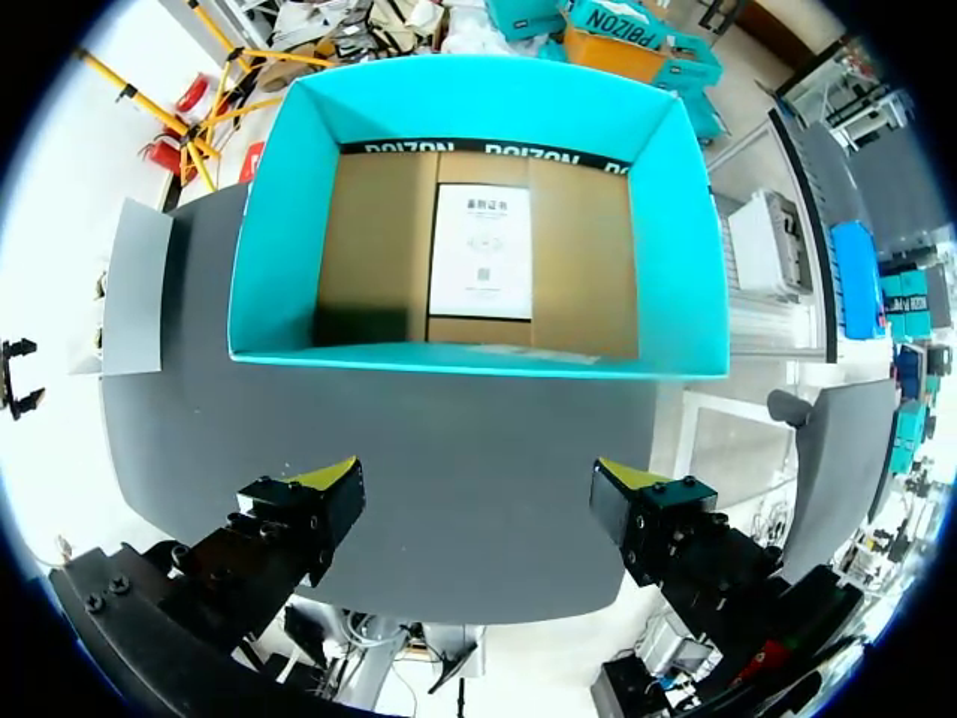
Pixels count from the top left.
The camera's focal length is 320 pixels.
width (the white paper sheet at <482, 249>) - 0.11 m
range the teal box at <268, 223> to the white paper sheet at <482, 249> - 0.23 m
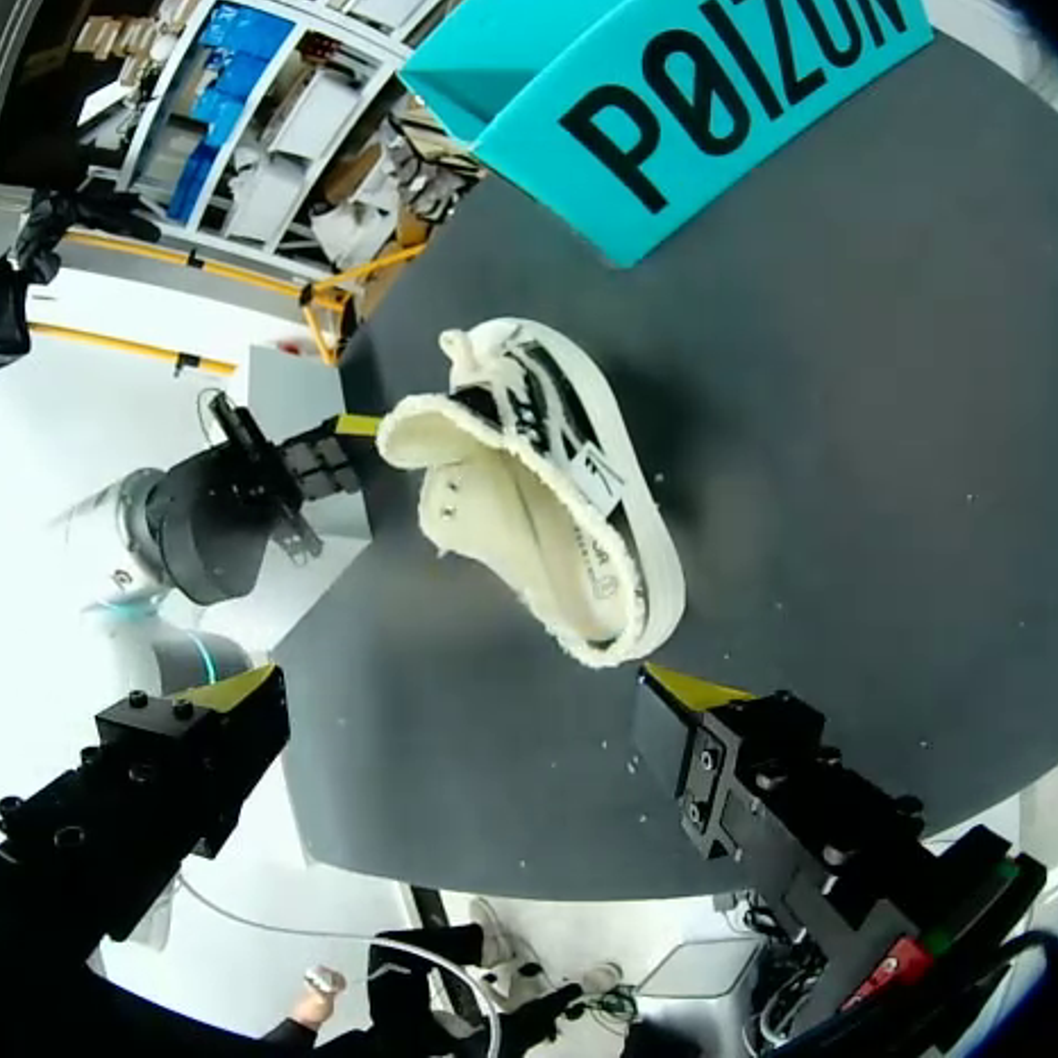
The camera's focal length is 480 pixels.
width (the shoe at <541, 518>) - 0.13 m
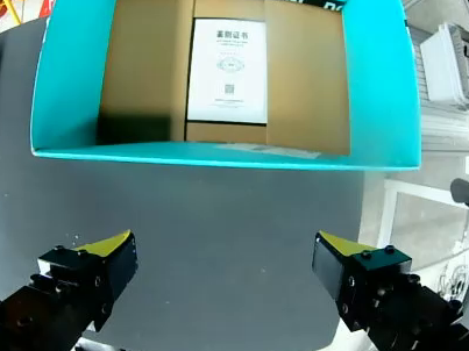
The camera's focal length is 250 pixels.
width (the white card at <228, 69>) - 0.11 m
